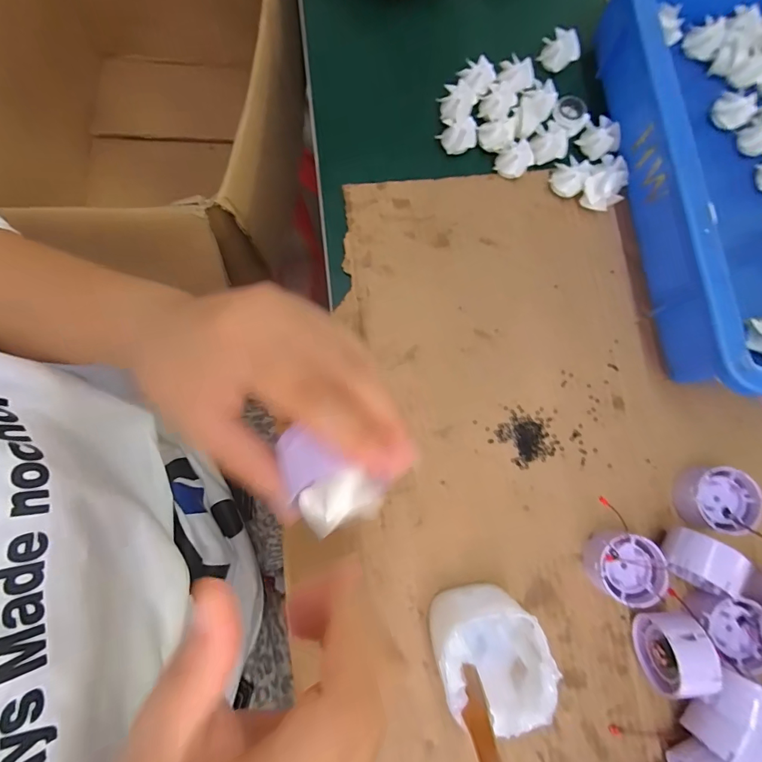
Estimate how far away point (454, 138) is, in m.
0.347
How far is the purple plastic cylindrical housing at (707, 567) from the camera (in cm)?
28.3
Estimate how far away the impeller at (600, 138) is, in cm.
35.6
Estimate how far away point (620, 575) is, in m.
0.279
